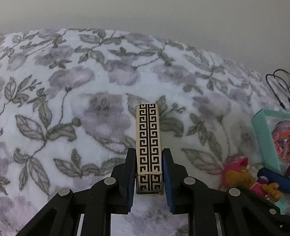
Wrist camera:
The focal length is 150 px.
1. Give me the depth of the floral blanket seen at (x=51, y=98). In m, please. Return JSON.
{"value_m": 0.166}
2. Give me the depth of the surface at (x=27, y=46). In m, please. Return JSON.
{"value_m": 0.213}
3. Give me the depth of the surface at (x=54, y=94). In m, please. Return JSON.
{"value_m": 0.170}
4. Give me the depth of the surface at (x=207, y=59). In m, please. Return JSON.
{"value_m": 0.277}
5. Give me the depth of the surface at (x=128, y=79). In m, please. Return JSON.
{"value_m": 0.204}
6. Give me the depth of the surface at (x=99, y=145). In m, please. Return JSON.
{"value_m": 0.150}
